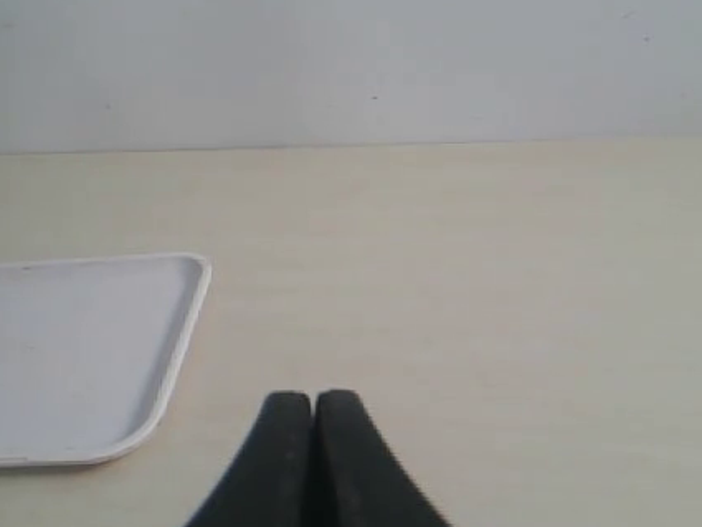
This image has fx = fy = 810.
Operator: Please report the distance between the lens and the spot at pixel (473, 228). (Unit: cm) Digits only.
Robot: 55.6
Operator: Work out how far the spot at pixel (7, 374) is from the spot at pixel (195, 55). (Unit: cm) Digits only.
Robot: 31.5
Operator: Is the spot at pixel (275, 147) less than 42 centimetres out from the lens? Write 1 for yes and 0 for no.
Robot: 0
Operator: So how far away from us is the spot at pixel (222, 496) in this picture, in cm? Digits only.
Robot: 8.7
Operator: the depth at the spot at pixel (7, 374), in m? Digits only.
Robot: 0.465
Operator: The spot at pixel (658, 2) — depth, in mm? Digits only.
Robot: 596
